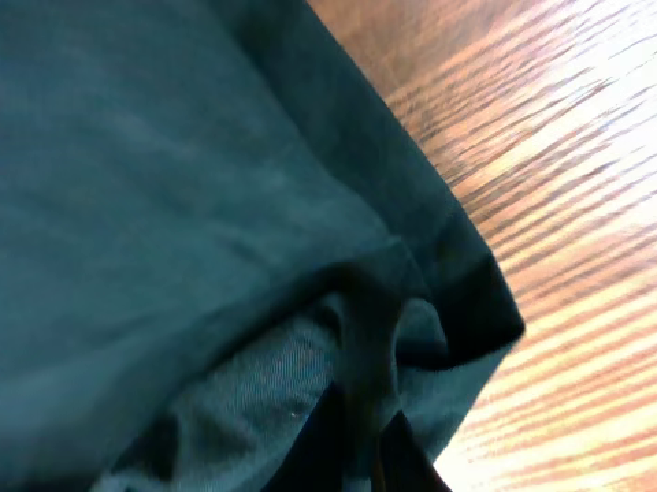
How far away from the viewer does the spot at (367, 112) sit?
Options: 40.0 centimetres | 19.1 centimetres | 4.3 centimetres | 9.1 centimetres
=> 9.1 centimetres
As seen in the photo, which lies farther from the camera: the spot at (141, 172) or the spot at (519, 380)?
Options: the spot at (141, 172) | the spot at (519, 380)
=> the spot at (519, 380)
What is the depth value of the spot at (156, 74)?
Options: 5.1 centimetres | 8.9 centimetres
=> 8.9 centimetres
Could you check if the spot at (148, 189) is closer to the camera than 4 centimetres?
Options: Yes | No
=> No
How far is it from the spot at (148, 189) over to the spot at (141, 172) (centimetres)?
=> 0.4 centimetres
